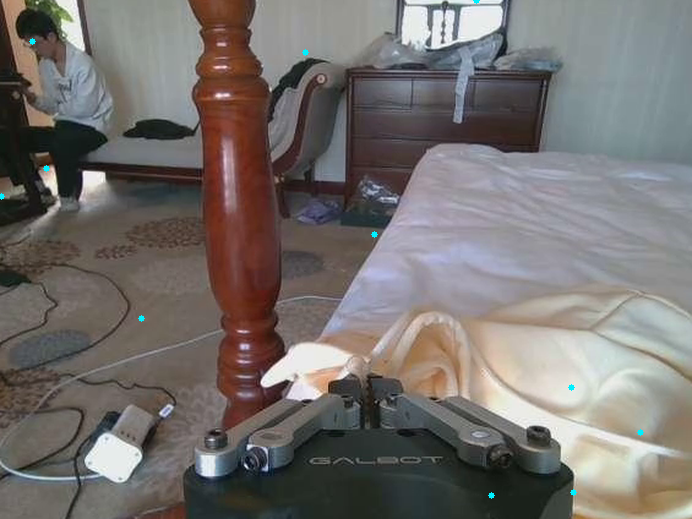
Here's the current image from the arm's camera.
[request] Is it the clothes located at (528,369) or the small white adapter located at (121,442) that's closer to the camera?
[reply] the clothes
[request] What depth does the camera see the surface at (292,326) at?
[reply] about 1.74 m
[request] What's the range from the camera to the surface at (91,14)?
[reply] about 3.64 m
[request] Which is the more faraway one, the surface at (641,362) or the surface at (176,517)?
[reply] the surface at (176,517)
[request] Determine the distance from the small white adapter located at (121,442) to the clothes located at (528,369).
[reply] about 1.01 m
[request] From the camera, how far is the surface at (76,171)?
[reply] about 3.11 m
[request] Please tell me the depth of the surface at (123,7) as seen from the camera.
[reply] about 3.58 m
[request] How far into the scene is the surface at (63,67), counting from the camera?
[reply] about 3.08 m
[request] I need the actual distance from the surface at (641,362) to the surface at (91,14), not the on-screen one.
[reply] about 4.39 m
